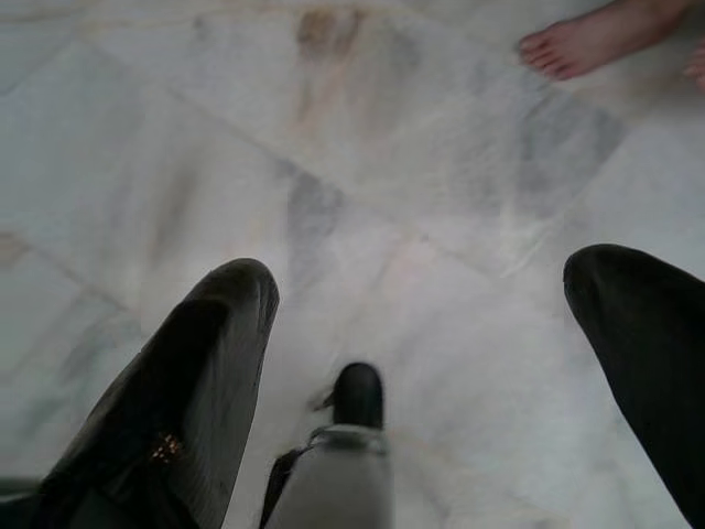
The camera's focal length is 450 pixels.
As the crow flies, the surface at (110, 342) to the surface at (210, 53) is 48.4 centimeters.
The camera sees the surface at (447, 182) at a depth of 68.2 centimeters.
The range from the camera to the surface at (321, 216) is 67.8 centimeters.
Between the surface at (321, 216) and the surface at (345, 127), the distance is 14.7 centimeters.
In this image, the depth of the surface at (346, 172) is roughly 68.5 centimeters.
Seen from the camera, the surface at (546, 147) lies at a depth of 68.9 centimeters.
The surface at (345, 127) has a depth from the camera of 69.4 centimeters.
